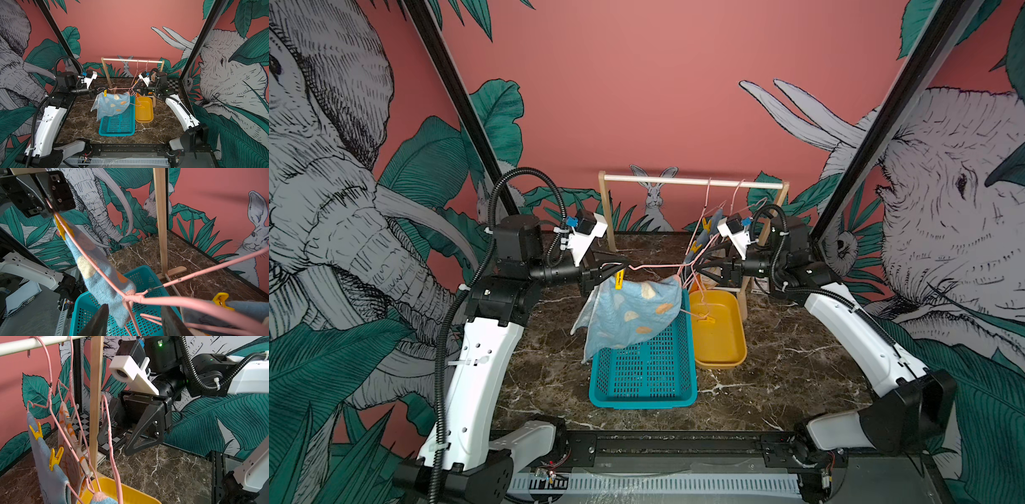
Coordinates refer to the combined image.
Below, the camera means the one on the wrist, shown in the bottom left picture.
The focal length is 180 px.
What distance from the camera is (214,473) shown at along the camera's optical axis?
2.494 feet

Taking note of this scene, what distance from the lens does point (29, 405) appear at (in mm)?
688

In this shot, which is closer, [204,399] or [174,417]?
[204,399]

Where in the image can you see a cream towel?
(69, 462)

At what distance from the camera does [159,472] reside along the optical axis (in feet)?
2.336

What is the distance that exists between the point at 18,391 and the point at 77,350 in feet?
1.180

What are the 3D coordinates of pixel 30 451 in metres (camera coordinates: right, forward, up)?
(-0.438, 0.698, -0.125)

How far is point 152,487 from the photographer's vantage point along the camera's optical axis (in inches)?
25.37

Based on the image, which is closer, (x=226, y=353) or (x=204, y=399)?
(x=226, y=353)

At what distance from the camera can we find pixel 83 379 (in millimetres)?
958

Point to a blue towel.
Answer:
[49,481]

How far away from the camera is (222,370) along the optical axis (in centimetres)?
33.6

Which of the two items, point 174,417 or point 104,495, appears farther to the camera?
point 174,417

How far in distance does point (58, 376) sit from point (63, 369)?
42 millimetres

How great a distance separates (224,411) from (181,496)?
389 millimetres

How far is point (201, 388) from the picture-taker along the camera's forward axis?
33.0 cm

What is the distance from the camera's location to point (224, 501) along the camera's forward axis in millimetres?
576

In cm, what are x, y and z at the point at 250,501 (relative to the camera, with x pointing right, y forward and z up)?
(32.6, 51.2, -21.9)

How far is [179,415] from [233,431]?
0.776ft
